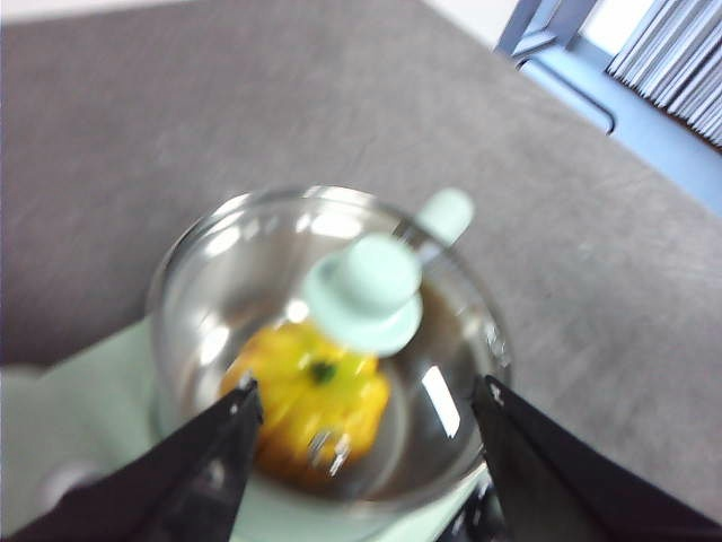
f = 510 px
The planar move that aligns the end effector with the pumpkin at <310, 400> is 28 mm to the left and 68 mm down.
The axial distance from the jaws to the lid at <362, 291> is 68 mm.
Relative to the jaws, the side-to-side position of the lid at <362, 291> is 4 mm to the left.
The forward offset of the pumpkin at <310, 400> from the gripper's fingertips along the gripper's axis is 96 mm.
